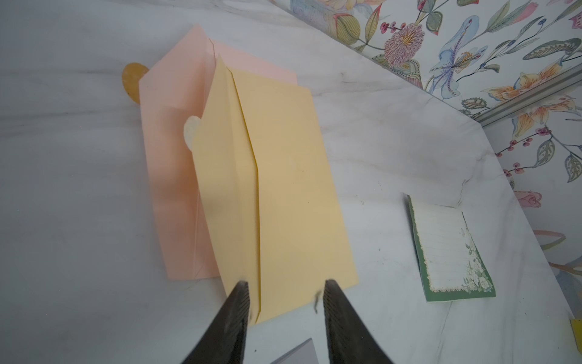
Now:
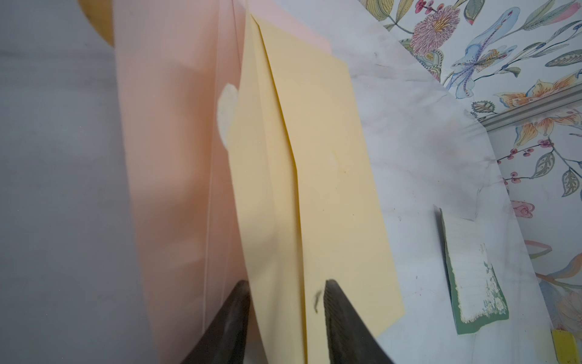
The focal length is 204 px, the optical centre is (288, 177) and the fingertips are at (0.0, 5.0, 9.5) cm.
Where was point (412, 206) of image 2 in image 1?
[377, 193]
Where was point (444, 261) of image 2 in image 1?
[413, 239]
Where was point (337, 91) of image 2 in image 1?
[300, 108]
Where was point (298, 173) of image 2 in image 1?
[259, 174]
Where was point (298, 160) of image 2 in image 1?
[260, 165]
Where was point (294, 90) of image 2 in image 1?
[261, 112]
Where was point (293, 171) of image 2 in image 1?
[255, 173]
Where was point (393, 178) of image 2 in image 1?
[356, 171]
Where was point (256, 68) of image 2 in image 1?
[228, 104]
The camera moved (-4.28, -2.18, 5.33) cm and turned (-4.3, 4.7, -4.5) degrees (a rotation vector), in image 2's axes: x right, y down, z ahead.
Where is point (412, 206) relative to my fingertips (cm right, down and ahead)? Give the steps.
Same point in image 1: (377, 193)
Lens distortion: small
With the camera's turn undone = (377, 193) rotated by (4.3, -4.7, 4.5) degrees = (357, 183)
Parallax in x = 357 − 412 = -55 px
Pixels from centre = 357 − 288 = 69 px
Depth = (focal length × move right − pixels from centre × move ahead) ÷ parallax = (204 × (-4.28) − 69 × 5.33) ÷ (-55) = (-873.12 − 367.77) ÷ (-55) = -1240.89 ÷ (-55) = 22.6 cm
Right of the camera ≈ 13.8 cm
Down from the camera ≈ 3.0 cm
From the fingertips = (right, down, depth) − fingertips = (13.8, 3.0, 22.6) − (0.0, 5.0, 9.5) = (13.8, -2.0, 13.1) cm
Would the fingertips close on that exact spot? no
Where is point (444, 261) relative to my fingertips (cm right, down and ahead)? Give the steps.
Same point in image 1: (413, 239)
Lens distortion: small
With the camera's turn undone = (413, 239) rotated by (4.3, -4.7, 4.5) degrees = (385, 229)
Parallax in x = 385 − 444 = -59 px
Pixels from centre = 385 − 288 = 97 px
Depth = (focal length × move right − pixels from centre × move ahead) ÷ parallax = (204 × (-4.28) − 97 × 5.33) ÷ (-59) = (-873.12 − 517.01) ÷ (-59) = -1390.13 ÷ (-59) = 23.6 cm
Right of the camera ≈ 18.1 cm
Down from the camera ≈ 9.1 cm
From the fingertips = (right, down, depth) − fingertips = (18.1, 9.1, 23.6) − (0.0, 5.0, 9.5) = (18.1, 4.1, 14.1) cm
Would the fingertips close on that exact spot? no
